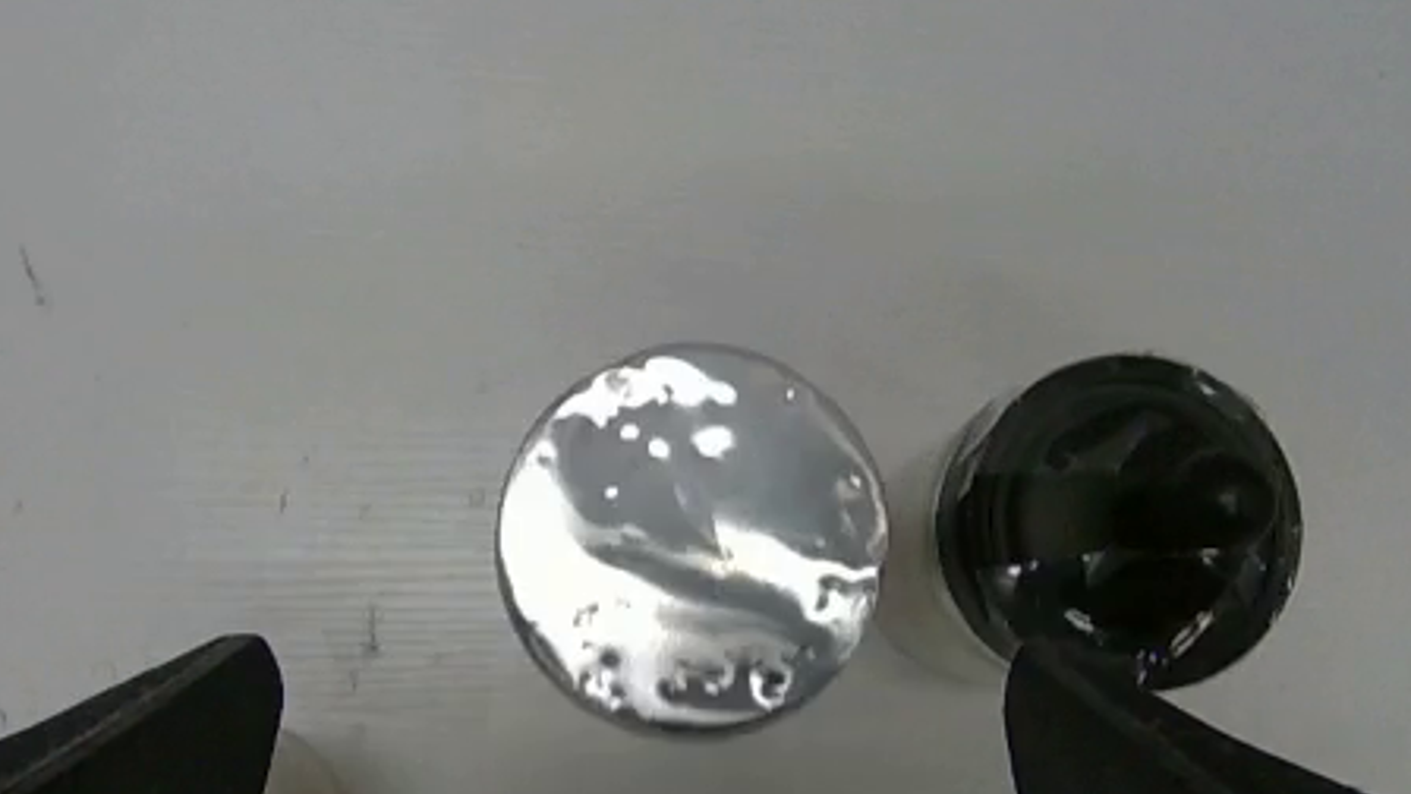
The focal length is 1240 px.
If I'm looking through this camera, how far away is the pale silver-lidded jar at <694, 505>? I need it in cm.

about 17.9 centimetres

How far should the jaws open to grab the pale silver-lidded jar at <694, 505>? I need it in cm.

about 5.7 centimetres

